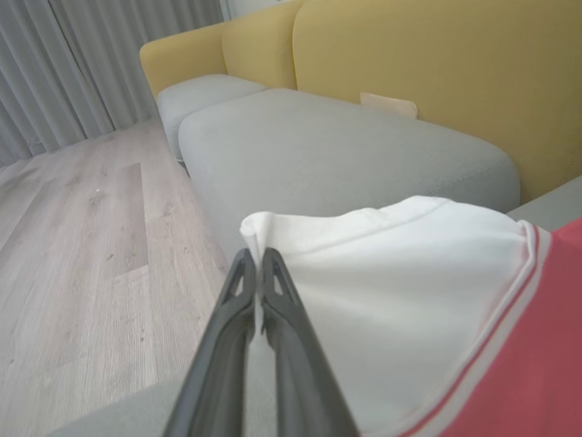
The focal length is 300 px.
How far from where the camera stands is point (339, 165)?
0.602 metres

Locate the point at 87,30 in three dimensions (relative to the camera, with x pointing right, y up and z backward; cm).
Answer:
(-189.1, 177.2, -256.4)

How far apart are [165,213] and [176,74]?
154.8cm

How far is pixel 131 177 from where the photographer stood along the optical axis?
5.799 ft

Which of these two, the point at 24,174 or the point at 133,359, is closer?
the point at 133,359

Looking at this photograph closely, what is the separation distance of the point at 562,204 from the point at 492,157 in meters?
0.210

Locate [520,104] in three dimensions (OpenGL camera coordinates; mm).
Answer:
(445, 223, -619)

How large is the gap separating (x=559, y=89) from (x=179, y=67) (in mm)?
2405

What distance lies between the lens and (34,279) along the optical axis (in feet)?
3.393

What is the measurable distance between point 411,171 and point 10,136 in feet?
12.137

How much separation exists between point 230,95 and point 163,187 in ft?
1.954

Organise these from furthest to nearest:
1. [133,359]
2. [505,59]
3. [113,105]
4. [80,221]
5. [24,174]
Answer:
[113,105]
[24,174]
[80,221]
[133,359]
[505,59]

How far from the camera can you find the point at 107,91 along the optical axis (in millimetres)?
2841

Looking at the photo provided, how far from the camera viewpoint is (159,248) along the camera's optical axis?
3.574ft

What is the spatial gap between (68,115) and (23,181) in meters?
0.995

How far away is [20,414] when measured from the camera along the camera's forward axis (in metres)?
0.602

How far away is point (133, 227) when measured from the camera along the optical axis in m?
1.243

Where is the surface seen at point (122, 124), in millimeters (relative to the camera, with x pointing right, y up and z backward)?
(-1808, 1023, -3024)

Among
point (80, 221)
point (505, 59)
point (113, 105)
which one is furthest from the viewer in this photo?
point (113, 105)

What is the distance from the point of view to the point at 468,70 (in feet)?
2.265

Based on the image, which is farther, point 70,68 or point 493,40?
point 70,68

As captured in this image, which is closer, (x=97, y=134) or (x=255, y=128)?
(x=255, y=128)

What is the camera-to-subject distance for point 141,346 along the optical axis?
2.399ft
